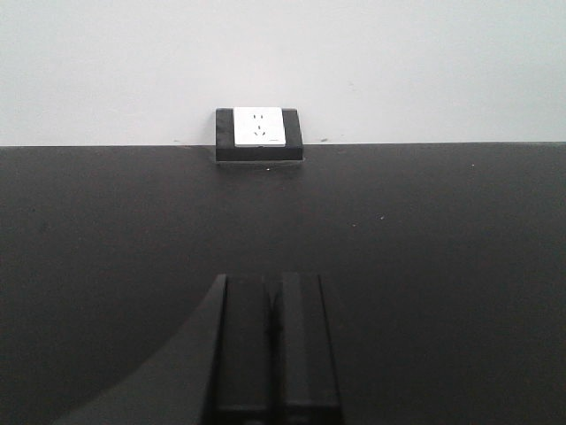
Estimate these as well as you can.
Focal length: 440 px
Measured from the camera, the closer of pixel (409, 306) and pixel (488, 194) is pixel (409, 306).
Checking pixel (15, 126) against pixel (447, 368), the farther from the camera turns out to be pixel (15, 126).
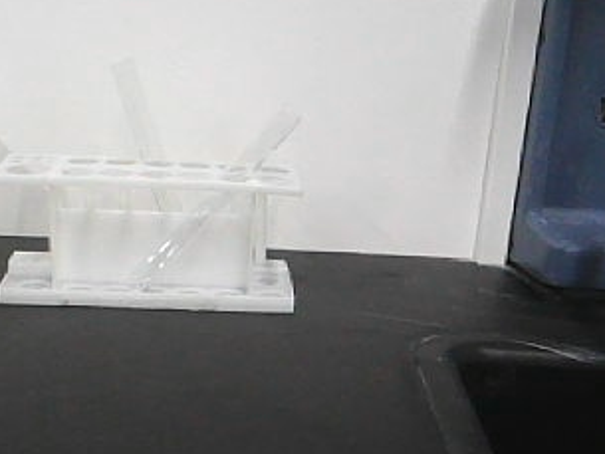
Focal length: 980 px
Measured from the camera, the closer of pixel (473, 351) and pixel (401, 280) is pixel (473, 351).
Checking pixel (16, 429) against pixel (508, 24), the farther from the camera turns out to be pixel (508, 24).
